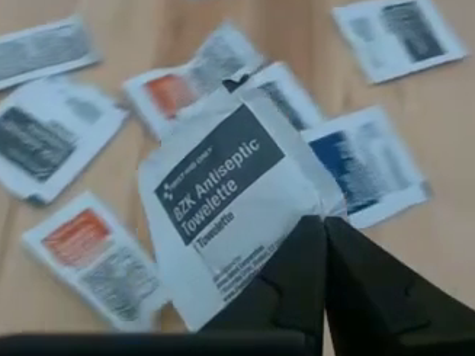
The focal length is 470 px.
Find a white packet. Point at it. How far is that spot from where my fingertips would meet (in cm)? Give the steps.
Where the fingertips would meet: at (323, 234), depth ≈ 10.9 cm
White packet: at (79, 241), depth ≈ 18.3 cm
Ahead = object depth − fingertip depth = 18.3 − 10.9 = 7.4 cm
Right of the fingertips ≈ -8.8 cm
Down from the fingertips ≈ 1.6 cm
Straight-line distance = √(ahead² + right² + down²) = √(7.4² + (-8.8)² + 1.6²) = 11.6 cm
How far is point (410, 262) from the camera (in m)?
0.196
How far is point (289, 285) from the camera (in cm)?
7.1
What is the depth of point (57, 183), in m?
0.193
